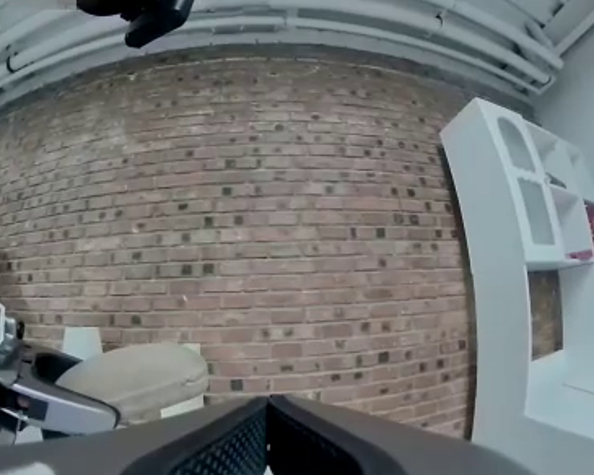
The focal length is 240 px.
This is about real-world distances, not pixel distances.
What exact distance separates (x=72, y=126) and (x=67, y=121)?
6.6 cm

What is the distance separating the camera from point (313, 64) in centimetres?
116.8

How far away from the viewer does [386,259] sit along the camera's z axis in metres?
0.919

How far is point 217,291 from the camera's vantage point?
0.794m

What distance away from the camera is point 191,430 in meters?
0.059

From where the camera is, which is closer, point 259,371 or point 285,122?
point 259,371

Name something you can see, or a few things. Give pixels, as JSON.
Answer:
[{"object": "case", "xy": [134, 381]}]

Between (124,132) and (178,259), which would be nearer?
(178,259)

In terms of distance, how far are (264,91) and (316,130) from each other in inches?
12.30

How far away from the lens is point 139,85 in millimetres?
1006

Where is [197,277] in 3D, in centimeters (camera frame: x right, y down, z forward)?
(-34.3, 13.3, 79.7)

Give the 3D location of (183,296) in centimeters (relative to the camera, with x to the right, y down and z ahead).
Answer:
(-39.2, 19.9, 77.1)

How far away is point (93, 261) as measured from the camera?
75.3 cm

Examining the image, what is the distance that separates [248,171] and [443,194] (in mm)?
852

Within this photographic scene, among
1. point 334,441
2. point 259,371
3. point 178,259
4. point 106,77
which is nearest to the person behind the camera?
point 334,441

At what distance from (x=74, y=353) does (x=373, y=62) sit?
1.883 meters

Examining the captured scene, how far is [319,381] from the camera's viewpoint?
29.92 inches

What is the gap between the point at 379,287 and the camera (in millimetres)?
885
